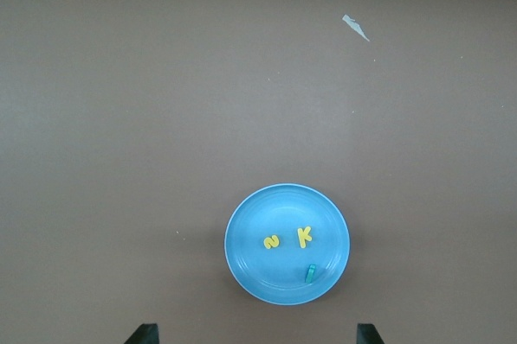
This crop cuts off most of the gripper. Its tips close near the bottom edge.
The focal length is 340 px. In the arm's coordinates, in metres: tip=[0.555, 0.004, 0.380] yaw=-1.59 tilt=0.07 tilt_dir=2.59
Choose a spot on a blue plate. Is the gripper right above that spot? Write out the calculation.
Blue plate: pixel (272, 273)
Where the gripper would land: (281, 207)
Offset right in the image ≈ -0.017 m
Offset up in the image ≈ -0.109 m
Image right, in the arm's axes = (cos(yaw), sin(yaw)) = (cos(-1.59), sin(-1.59)) = (-0.019, -1.000)
Image up, in the arm's axes = (-sin(yaw), cos(yaw)) = (1.000, -0.019)
Move = offset right * image right + offset up * image up = -0.017 * (-0.019, -1.000) + (-0.109) * (1.000, -0.019) = (-0.109, 0.019) m
Goal = tip + move = (0.555, 0.004) + (-0.109, 0.019) = (0.446, 0.023) m
Length of the move = sqrt((-0.109)^2 + 0.019^2) = 0.111 m
Lined up (within 0.02 m)? 0.111 >= 0.02, so no
